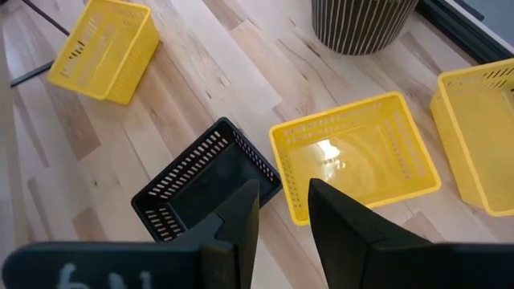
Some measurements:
- Along the gripper's pointing direction, how far is the fingertip plane from the yellow basket located at column 353, row 152, in cm? Just the number.
= 21.5
- What direction, left or right, puts the gripper in line with the yellow basket located at column 353, row 152?
= right
